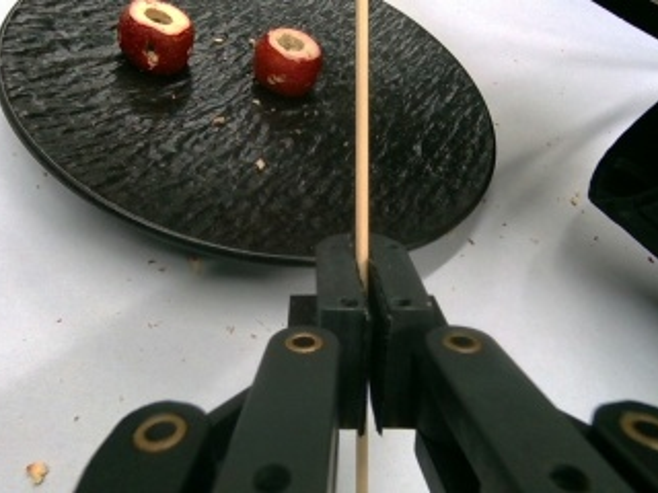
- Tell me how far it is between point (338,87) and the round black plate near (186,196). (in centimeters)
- 11.0cm
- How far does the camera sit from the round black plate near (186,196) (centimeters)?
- 14.6cm
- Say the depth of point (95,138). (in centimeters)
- 14.9cm
